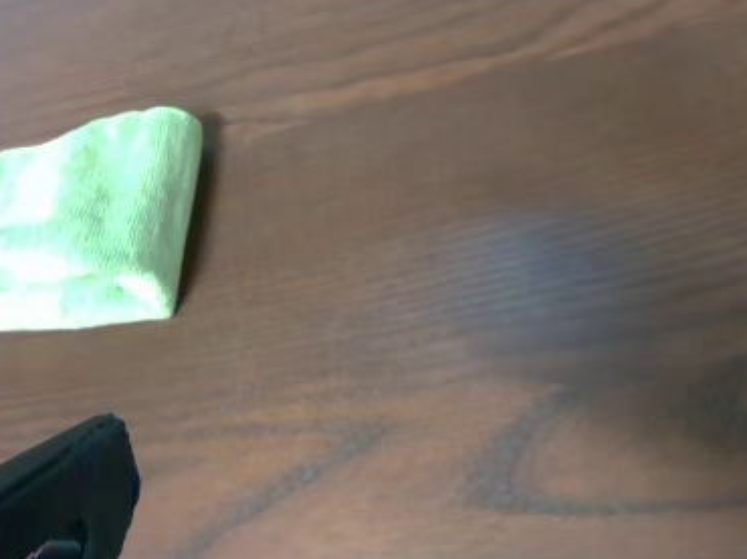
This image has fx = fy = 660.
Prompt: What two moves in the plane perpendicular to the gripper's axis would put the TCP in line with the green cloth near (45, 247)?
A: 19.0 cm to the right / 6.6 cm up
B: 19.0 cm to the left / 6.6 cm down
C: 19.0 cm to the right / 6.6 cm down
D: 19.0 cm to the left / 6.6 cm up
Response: B

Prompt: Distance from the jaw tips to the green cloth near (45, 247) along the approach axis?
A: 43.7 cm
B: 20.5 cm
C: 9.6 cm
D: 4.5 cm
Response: B

